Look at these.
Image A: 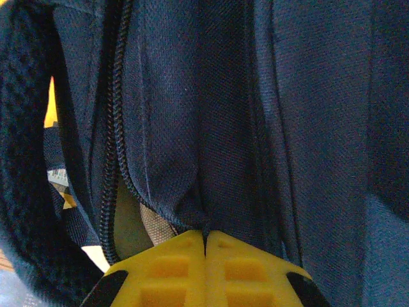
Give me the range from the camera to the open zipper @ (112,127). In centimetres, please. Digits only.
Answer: 8.6
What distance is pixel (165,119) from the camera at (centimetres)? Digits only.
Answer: 8.0
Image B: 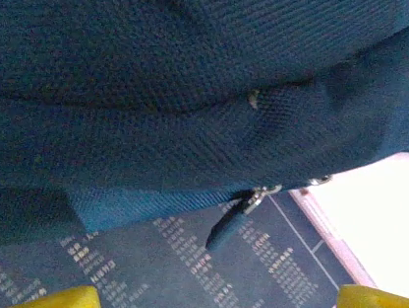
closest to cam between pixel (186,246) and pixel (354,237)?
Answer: pixel (186,246)
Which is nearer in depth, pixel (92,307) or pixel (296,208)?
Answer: pixel (92,307)
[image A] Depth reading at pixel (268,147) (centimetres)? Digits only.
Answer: 9.4
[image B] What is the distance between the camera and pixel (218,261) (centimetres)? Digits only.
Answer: 17.1
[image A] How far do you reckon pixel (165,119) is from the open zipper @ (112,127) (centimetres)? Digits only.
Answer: 2.0
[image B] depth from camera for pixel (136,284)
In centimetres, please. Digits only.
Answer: 15.7
